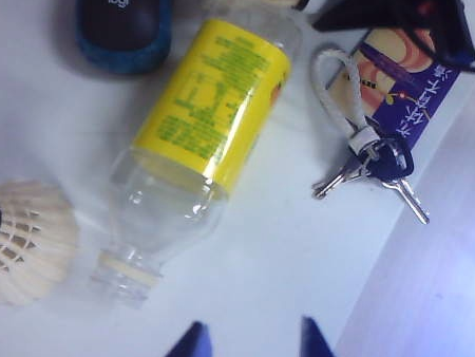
Input: How long is the bottle at column 173, row 180 physically, in centimeters? A rough figure will do. Number only.
Output: 18
Input: What's the grasp width for the bottle at column 173, row 180, in centimeters? A rough figure will do. Number only.
Output: 5
Input: Camera distance of the bottle at column 173, row 180, in centimeters? A rough figure will do. Number only.
Output: 23
